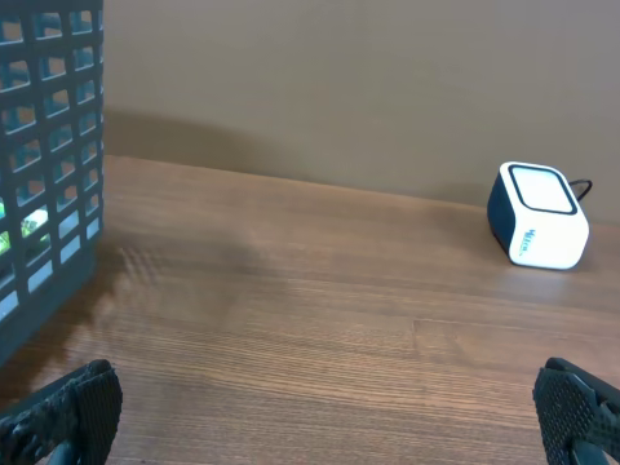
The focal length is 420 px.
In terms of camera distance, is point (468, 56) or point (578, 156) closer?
point (468, 56)

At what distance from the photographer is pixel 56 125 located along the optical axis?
0.274 meters

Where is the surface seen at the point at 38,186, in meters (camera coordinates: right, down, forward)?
(-0.181, -0.030, 0.286)

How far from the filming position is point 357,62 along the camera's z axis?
1.790 feet

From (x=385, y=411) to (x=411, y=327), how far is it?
0.097 metres

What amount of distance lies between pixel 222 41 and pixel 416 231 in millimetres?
352

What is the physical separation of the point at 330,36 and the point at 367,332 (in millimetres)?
379

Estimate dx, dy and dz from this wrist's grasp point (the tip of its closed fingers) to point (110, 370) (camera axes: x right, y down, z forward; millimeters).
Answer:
(-48, -3, 0)

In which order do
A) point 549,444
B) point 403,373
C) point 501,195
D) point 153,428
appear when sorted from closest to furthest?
point 549,444, point 153,428, point 403,373, point 501,195

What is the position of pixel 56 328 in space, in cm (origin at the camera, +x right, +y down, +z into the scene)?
(-19.3, 7.4, 32.7)

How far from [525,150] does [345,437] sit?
0.488m

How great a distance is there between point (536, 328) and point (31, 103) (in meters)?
0.434

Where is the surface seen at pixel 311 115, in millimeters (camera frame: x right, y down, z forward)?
(3, -163, 588)

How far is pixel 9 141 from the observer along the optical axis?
0.769 ft

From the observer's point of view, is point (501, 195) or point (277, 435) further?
point (501, 195)

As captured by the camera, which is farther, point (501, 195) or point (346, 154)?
point (346, 154)

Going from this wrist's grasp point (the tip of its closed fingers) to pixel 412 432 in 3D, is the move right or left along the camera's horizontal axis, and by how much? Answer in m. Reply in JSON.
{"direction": "right", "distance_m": 0.066}

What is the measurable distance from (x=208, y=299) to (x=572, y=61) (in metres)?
0.527

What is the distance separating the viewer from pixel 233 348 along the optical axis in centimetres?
32.9

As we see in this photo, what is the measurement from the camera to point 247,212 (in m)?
0.525

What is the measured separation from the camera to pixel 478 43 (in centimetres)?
51.7

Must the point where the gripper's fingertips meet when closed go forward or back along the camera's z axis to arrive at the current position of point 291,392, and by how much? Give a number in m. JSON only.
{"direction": "forward", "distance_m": 0.203}

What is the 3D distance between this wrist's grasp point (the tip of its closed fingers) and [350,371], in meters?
0.238

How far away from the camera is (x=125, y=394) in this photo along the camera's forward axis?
0.931ft

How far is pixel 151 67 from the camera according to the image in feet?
1.891

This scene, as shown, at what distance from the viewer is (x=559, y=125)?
55.8 centimetres

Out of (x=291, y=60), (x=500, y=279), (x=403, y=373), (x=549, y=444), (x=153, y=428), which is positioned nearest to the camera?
(x=549, y=444)
